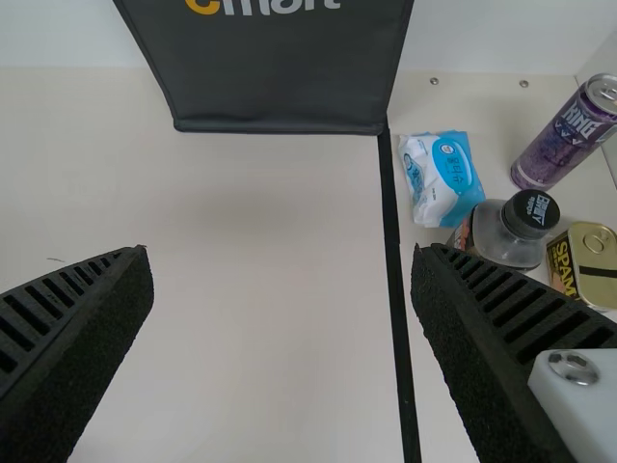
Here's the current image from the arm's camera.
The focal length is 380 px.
What's the depth of the purple can seen at (569, 135) in this frame? In metres, please. 0.408
How far off is the dark-capped jar seen at (505, 231) from whoever took this picture? In metres, please. 0.335
From where this photo was taken, how far away is the yellow tin seen at (583, 265)? In metres, please. 0.415
Guess how far the surface at (307, 133) is from the lens. In metres, please. 0.536
Estimate the true distance between the purple can seen at (569, 135) and the dark-capped jar seen at (505, 231). In metres, please. 0.168
Ranking the surface at (183, 260) and the surface at (483, 386) by distance from the camera, which comes out farther? surface at (183, 260)
What is the distance between the camera and the surface at (502, 345)? In metres, please. 0.071
